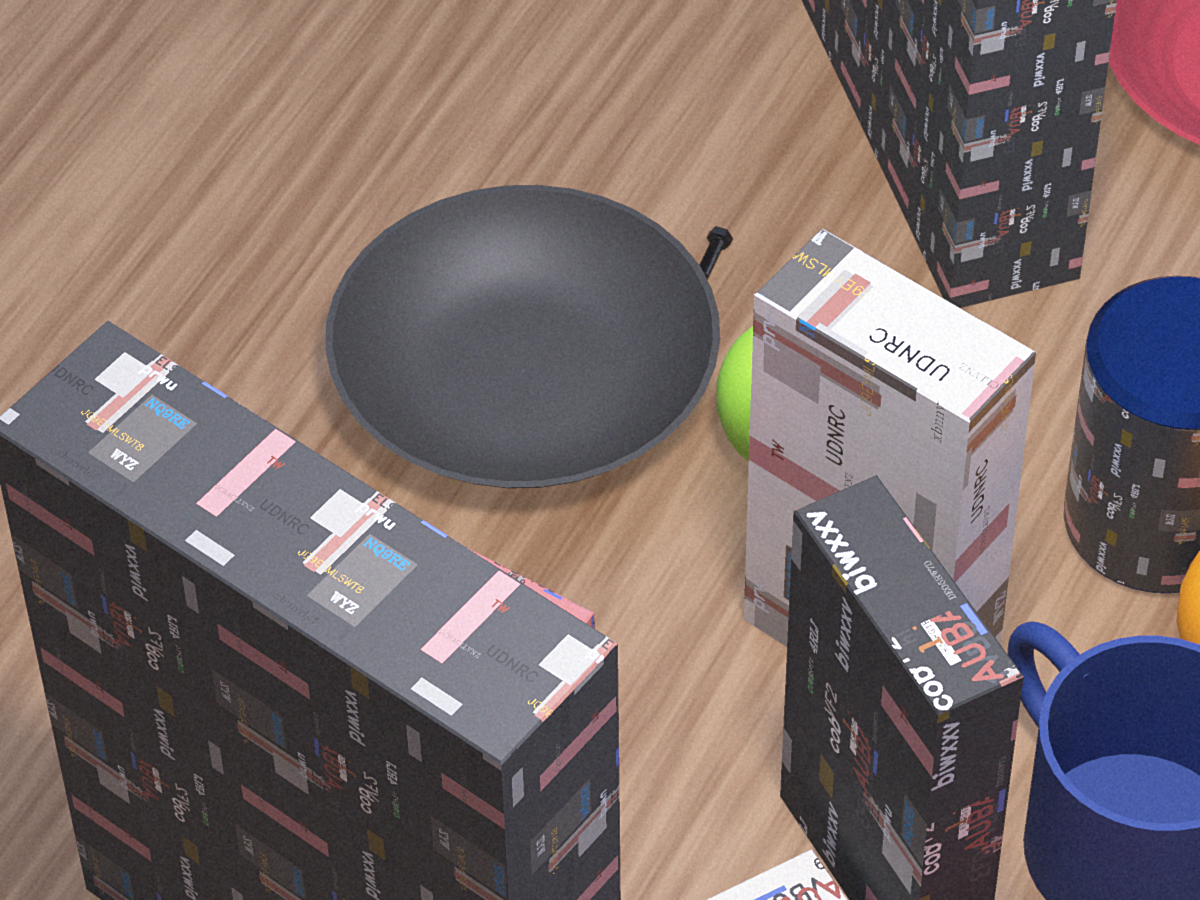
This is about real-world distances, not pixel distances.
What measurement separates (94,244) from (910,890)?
48.2 cm

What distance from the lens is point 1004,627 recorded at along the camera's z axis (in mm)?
1505

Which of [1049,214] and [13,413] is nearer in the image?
[13,413]

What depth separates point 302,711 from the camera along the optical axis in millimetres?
1207

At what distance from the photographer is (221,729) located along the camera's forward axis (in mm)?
1257

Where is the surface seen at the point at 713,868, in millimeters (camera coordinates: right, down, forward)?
(42, 154, 1439)

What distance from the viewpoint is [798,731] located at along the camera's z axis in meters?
1.407

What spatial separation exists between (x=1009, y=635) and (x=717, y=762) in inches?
5.01

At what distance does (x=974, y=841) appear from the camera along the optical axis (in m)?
1.344

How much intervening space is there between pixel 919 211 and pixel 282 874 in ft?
1.496

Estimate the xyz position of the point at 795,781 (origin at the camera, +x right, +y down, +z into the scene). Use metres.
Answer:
(0.072, 0.121, 1.432)

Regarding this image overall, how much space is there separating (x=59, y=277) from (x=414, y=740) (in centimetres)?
50.7

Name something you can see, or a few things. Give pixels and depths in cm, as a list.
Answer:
- box (884, 413): 135.1 cm
- bowl (522, 336): 159.3 cm

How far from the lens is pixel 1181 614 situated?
1456mm

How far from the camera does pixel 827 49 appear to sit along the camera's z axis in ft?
5.549

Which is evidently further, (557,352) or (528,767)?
(557,352)

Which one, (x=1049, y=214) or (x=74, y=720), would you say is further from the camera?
(x=1049, y=214)

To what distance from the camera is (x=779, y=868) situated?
140.7 centimetres
